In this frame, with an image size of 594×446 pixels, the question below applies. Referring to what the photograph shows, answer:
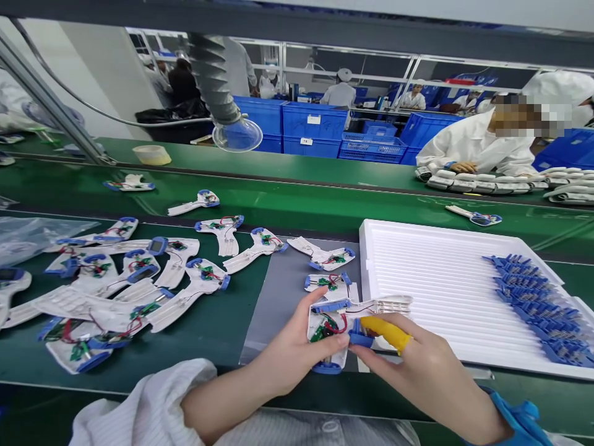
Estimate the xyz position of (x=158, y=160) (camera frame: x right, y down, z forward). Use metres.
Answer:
(-0.540, -0.327, 0.795)

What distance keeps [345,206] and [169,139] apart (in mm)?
2035

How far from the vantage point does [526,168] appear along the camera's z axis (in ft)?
2.87

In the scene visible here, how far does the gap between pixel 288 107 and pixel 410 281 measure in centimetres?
197.1

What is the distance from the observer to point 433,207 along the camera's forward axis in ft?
4.00

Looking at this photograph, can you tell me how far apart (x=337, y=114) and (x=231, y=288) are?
188.4 centimetres

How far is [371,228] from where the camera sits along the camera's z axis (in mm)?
448

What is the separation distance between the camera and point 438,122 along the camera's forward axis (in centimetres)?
151.4

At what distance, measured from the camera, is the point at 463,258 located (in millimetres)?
417

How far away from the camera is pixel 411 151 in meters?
1.76

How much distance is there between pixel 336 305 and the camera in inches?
8.57

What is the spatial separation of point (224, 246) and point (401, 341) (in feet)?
1.25

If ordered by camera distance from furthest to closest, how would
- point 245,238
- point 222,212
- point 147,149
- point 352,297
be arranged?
point 147,149 → point 222,212 → point 245,238 → point 352,297

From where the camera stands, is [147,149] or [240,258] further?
[147,149]

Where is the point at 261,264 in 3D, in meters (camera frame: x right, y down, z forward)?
(-0.076, 0.119, 0.417)

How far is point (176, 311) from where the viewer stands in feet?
1.05

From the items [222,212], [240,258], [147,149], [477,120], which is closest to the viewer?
[240,258]

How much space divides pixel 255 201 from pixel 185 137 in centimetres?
161.5

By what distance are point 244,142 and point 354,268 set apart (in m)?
0.68

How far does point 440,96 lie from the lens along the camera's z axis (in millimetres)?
5167

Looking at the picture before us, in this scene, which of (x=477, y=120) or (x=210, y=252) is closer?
(x=210, y=252)

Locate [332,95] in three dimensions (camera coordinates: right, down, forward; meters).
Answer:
(0.543, -2.512, 2.873)
